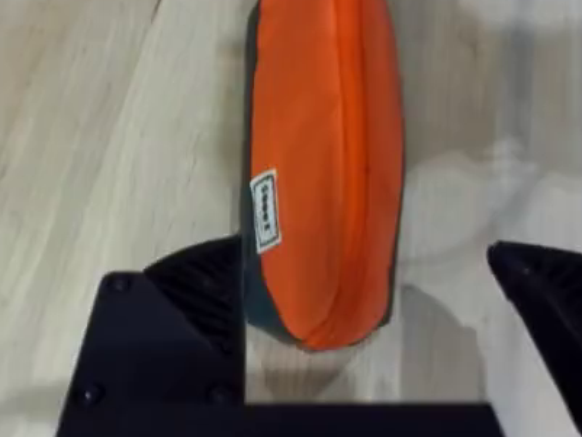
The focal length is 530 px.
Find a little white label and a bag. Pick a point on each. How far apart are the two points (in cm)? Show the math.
Little white label: at (263, 185), depth ≈ 24.4 cm
Bag: at (302, 235), depth ≈ 22.3 cm
Gap in the image plane ≈ 2.8 cm
Depth gap = 24.4 - 22.3 = 2.1 cm
Distance = √(gap in the image plane² + depth gap²) = √(2.8² + 2.1²) = 3.5 cm
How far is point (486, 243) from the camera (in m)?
0.308
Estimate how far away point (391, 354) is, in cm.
28.3
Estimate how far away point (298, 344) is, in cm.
25.5
